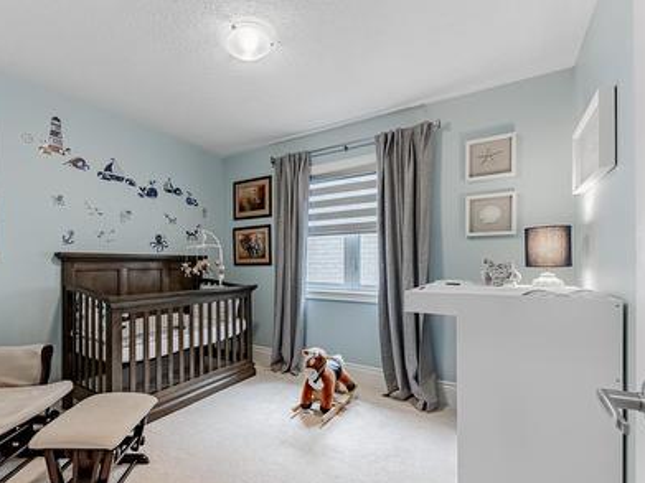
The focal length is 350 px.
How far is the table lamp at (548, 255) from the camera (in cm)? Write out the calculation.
Edges: (548, 225), (548, 286)
Actual size ≈ 33.1 cm
Size in the image = 286 - 225 = 61 px
Depth = focal length · actual size / size in the image = 350 · 33.1 / 61 = 189.9 cm
